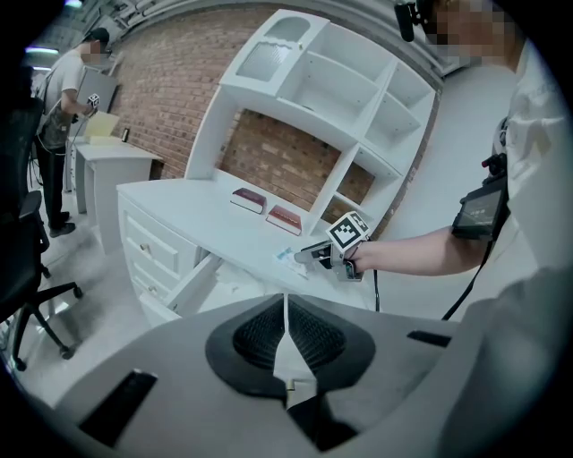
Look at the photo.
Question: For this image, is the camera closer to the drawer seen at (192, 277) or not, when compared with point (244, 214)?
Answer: yep

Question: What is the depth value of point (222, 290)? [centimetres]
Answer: Somewhere near 34.6 centimetres.

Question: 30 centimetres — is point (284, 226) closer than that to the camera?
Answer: nope

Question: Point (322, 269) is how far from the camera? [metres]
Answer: 0.446 metres, roughly.

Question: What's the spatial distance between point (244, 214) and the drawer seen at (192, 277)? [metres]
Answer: Somewhere around 0.352 metres.

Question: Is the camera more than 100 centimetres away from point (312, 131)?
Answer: nope

